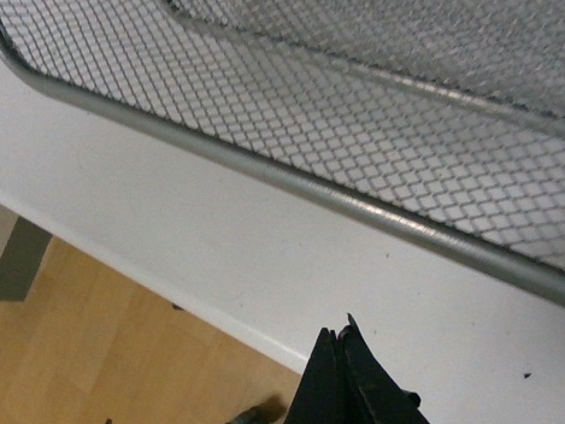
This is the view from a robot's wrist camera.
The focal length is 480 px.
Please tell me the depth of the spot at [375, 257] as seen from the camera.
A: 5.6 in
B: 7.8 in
B
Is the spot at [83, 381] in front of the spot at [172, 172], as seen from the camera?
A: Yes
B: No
B
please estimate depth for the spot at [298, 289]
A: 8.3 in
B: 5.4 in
A
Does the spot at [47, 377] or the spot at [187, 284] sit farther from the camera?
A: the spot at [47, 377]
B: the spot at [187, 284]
A
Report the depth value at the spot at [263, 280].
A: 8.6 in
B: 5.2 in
A
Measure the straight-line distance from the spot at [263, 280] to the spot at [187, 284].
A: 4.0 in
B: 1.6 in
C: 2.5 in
B
